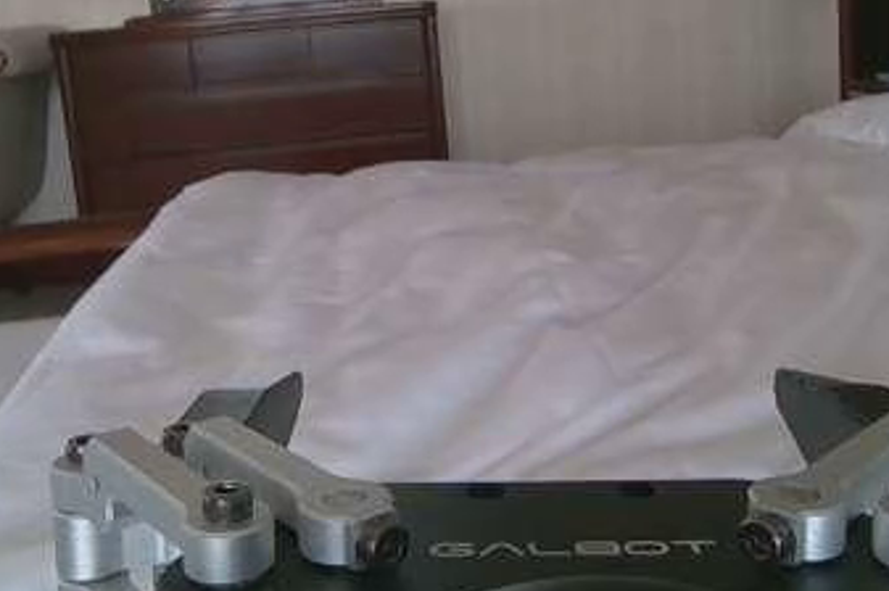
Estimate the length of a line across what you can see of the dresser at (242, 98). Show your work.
Physical size ≈ 114.7 cm
Edge pixels: (66, 127), (438, 67)
Size in pixels = √((438 - 66)² + (127 - 67)²) = 377 px
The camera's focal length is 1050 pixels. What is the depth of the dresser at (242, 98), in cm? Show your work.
Depth = focal length × physical size / size in pixels = 1050 × 114.7 / 377 = 319.5 cm
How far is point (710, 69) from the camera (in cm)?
392.7
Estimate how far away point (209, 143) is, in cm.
320.4
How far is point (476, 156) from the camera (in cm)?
384.1
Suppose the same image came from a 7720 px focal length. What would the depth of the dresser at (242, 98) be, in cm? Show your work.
Depth = focal length × physical size / size in pixels = 7720 × 114.7 / 377 = 2348.8 cm
